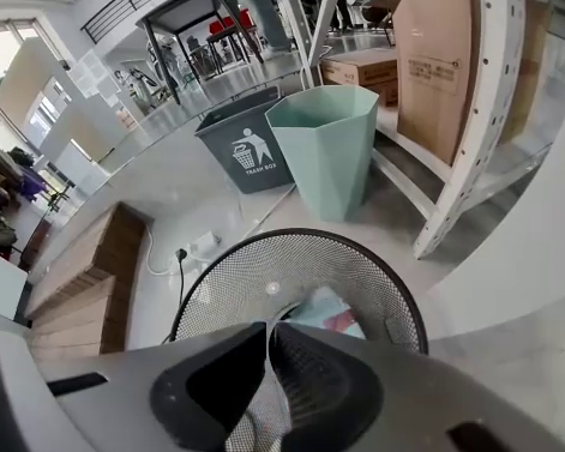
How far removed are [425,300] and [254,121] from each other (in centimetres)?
58.6

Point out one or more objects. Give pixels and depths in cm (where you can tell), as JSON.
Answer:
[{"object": "wrapper", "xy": [334, 311]}, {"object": "grey bin", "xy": [250, 150], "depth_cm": 51.3}]

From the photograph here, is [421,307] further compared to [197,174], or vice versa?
[197,174]

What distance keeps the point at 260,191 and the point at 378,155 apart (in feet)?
1.332

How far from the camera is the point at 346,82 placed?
43.0 centimetres

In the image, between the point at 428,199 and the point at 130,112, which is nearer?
the point at 428,199

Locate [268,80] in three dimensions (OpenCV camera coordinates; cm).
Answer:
(-4.1, -50.0, 53.0)

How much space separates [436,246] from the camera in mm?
342

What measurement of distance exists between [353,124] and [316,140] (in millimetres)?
66

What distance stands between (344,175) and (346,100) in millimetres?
199

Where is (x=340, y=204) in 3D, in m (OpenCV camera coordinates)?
(0.141, -0.053, 0.435)

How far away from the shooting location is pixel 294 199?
589 millimetres

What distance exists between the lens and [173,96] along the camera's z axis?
1.065 metres

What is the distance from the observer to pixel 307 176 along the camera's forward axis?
1.246 feet

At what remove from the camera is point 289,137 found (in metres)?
0.304

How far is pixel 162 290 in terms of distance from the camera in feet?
1.739

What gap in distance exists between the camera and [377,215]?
1.536ft

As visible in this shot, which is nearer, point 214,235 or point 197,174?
point 214,235
